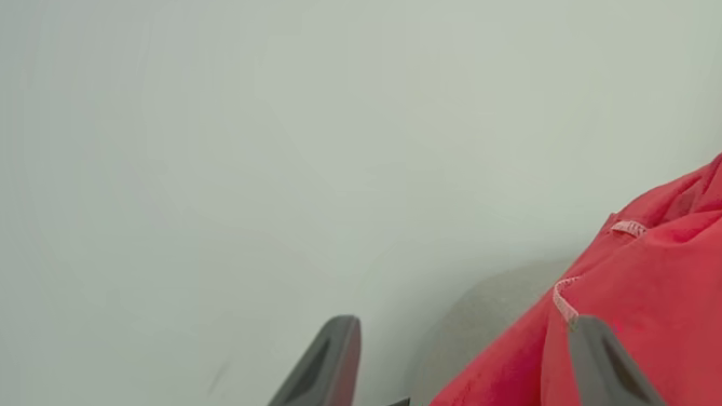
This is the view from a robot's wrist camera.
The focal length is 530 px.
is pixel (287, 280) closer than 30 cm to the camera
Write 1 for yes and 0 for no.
0

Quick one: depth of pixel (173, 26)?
It's about 42.7 cm away.

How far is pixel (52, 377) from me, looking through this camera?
I'd estimate 49.6 cm.

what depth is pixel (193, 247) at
Its depth is about 51.1 cm.

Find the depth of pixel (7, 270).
44.2 cm or so.

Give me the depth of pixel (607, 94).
About 71.3 cm.

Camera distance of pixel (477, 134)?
Roughly 62.4 cm.

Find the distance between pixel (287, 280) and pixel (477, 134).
It comes to 27.2 cm.

